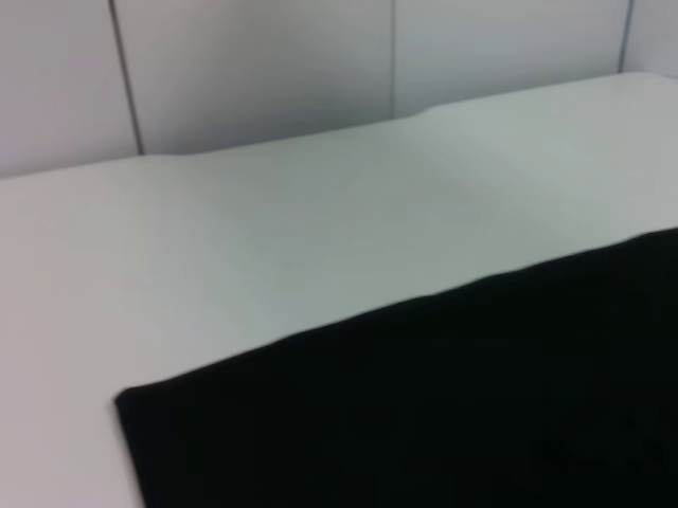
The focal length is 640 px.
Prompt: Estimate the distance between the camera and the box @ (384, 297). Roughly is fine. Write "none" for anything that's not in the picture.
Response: none

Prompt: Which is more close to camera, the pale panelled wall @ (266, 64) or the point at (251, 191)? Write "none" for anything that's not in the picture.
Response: the point at (251, 191)

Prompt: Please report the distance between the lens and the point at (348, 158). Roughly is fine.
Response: about 71cm

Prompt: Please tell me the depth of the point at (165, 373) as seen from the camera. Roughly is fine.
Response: about 41cm

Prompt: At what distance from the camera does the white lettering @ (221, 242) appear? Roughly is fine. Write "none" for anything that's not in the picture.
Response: none

